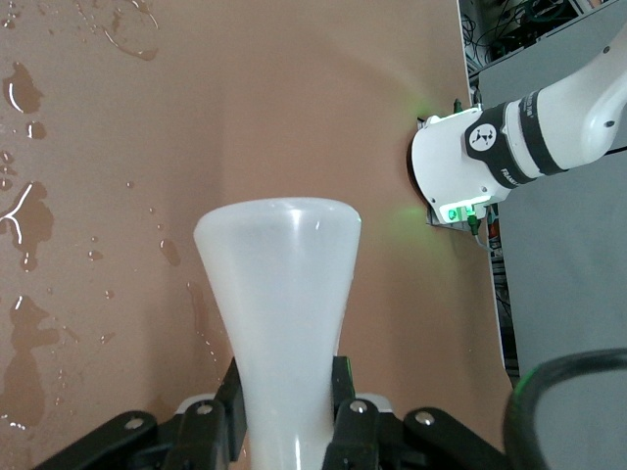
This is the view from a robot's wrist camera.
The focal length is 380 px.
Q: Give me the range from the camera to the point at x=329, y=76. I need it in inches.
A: 20.2in
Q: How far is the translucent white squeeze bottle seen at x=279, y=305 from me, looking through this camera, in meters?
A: 0.126m
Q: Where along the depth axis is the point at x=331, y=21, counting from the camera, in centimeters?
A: 53.6cm
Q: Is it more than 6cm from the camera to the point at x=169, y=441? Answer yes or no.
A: yes
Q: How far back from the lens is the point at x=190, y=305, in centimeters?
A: 33.7cm
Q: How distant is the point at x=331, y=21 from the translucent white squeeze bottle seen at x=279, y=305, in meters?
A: 0.527m
